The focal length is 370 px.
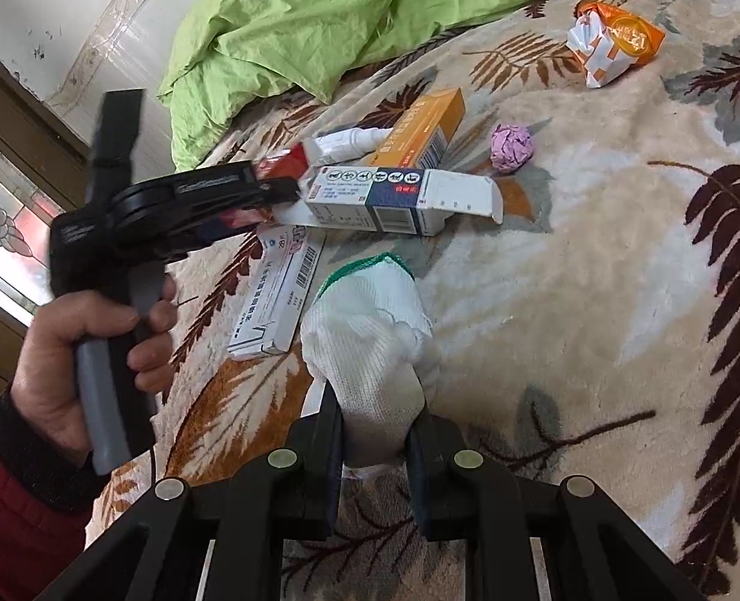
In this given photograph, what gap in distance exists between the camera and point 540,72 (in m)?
0.25

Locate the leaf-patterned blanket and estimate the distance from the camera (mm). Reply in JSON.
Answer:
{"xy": [646, 295], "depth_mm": 122}

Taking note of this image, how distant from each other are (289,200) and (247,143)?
0.40m

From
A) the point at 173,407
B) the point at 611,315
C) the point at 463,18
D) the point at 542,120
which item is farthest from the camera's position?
the point at 463,18

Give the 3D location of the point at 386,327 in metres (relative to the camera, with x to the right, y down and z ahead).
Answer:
(0.005, 0.008, 0.111)

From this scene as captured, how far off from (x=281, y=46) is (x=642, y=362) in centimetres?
56.7

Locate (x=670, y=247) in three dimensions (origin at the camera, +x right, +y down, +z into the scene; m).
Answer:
(0.134, -0.022, 0.124)

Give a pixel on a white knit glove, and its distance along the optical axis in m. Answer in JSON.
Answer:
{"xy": [368, 337], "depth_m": 0.109}

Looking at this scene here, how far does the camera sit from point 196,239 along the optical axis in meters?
0.25

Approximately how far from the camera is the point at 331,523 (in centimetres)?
7.3

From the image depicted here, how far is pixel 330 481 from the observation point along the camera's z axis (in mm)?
80

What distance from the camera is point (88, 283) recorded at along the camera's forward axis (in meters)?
0.15

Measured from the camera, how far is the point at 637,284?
127mm

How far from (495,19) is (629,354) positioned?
1.537 ft

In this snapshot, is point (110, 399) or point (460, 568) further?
point (110, 399)

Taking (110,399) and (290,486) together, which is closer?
(290,486)

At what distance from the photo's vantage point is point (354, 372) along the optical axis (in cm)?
10.5

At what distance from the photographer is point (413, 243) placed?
8.95 inches

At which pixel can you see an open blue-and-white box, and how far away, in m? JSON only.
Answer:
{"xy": [388, 201], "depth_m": 0.202}

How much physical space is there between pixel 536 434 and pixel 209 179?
197mm
